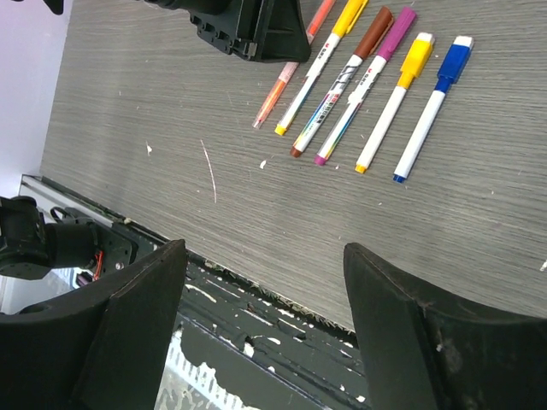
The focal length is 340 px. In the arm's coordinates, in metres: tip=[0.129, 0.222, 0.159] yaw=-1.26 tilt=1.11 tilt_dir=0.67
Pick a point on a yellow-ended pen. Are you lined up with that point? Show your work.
Yellow-ended pen: pixel (420, 50)
Spot straight below the gripper: (372, 248)
Offset right in the picture ≈ 0.048 m
Offset up in the picture ≈ 0.146 m
Picture right, in the arm's axes = (cos(yaw), sin(yaw)) = (cos(-1.26), sin(-1.26)) = (0.306, -0.952)
Picture up, in the arm's axes = (-sin(yaw), cos(yaw)) = (0.952, 0.306)
Move = offset right × picture right + offset up × picture up = 0.048 × (0.306, -0.952) + 0.146 × (0.952, 0.306) = (0.154, -0.001) m
New position = tip + move = (0.129, 0.222) + (0.154, -0.001) = (0.283, 0.221) m
Distance to move = √(0.154² + (-0.001)²) = 0.154 m
Lined up (within 0.02 m)? 0.154 ≥ 0.02, so no
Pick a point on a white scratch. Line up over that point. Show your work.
White scratch: pixel (200, 140)
Spot straight below the gripper: (372, 248)
Offset right in the picture ≈ -0.194 m
Offset up in the picture ≈ 0.125 m
Picture right, in the arm's axes = (cos(yaw), sin(yaw)) = (cos(-1.26), sin(-1.26)) = (0.306, -0.952)
Picture up, in the arm's axes = (-sin(yaw), cos(yaw)) = (0.952, 0.306)
Move = offset right × picture right + offset up × picture up = -0.194 × (0.306, -0.952) + 0.125 × (0.952, 0.306) = (0.060, 0.223) m
New position = tip + move = (0.129, 0.222) + (0.060, 0.223) = (0.189, 0.445) m
Distance to move = √(0.060² + 0.223²) = 0.231 m
Lined up before the move (within 0.02 m)? 0.231 ≥ 0.02, so no
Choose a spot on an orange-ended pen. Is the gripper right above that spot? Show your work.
Orange-ended pen: pixel (321, 13)
Spot straight below the gripper: (372, 248)
Offset right in the picture ≈ -0.034 m
Offset up in the picture ≈ 0.215 m
Picture right, in the arm's axes = (cos(yaw), sin(yaw)) = (cos(-1.26), sin(-1.26)) = (0.306, -0.952)
Picture up, in the arm's axes = (-sin(yaw), cos(yaw)) = (0.952, 0.306)
Move = offset right × picture right + offset up × picture up = -0.034 × (0.306, -0.952) + 0.215 × (0.952, 0.306) = (0.194, 0.098) m
New position = tip + move = (0.129, 0.222) + (0.194, 0.098) = (0.323, 0.320) m
Distance to move = √(0.194² + 0.098²) = 0.217 m
Lined up (within 0.02 m)? 0.217 ≥ 0.02, so no
